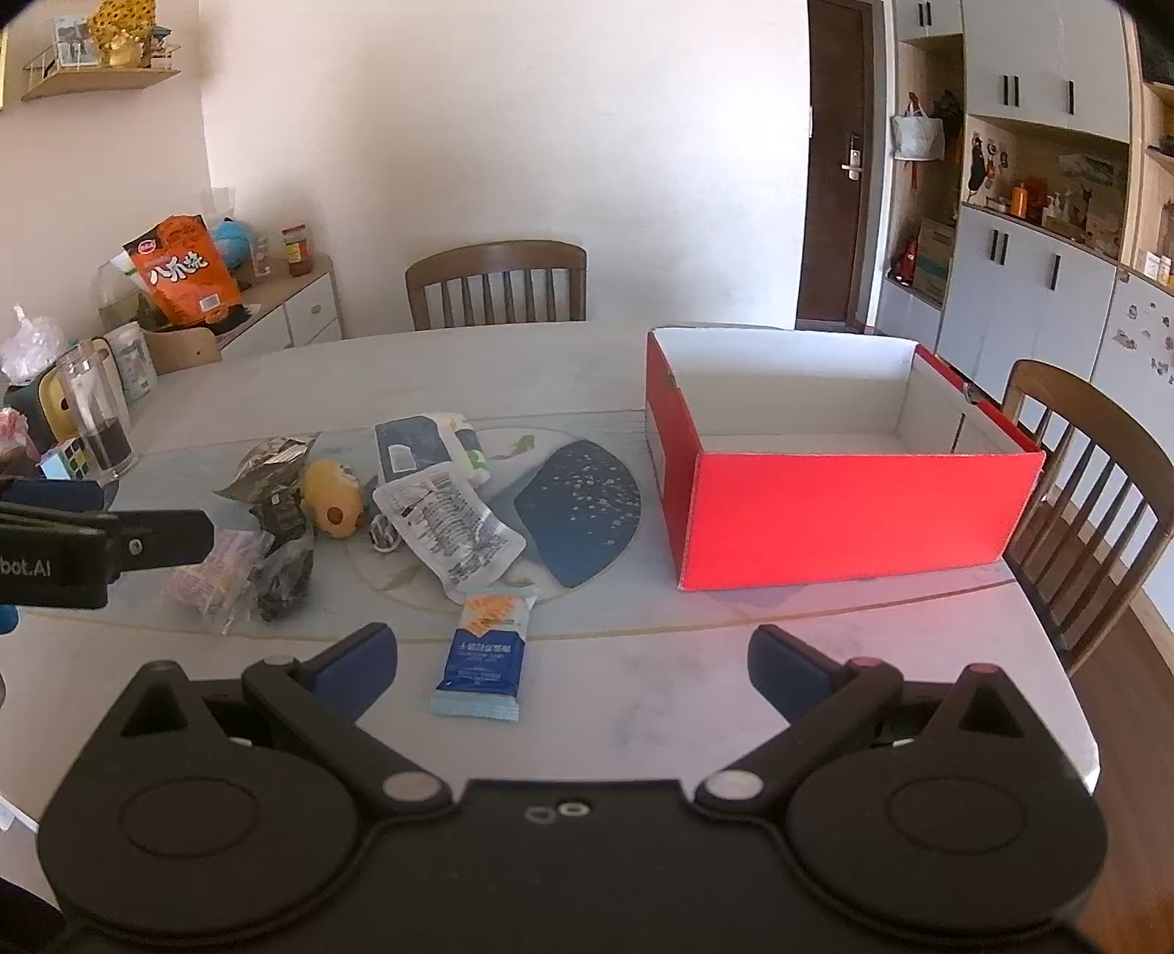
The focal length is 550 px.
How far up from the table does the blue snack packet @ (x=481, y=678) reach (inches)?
roughly 0.6 inches
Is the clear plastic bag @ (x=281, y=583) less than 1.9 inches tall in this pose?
yes
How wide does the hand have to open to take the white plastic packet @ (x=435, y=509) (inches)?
roughly 2.3 inches
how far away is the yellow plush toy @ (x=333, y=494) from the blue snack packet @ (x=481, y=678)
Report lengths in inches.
roughly 7.8 inches
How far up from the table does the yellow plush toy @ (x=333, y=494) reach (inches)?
roughly 1.9 inches
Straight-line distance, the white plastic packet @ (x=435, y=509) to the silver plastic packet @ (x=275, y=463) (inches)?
roughly 7.5 inches
